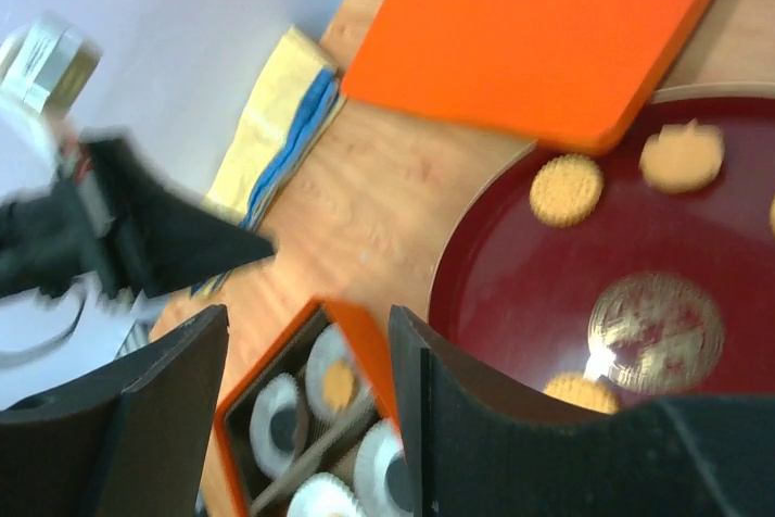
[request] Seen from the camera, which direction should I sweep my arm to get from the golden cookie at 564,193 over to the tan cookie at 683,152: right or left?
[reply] right
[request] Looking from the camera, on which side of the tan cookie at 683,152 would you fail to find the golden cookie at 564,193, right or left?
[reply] right
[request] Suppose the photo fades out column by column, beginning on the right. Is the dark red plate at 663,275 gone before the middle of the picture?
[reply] yes
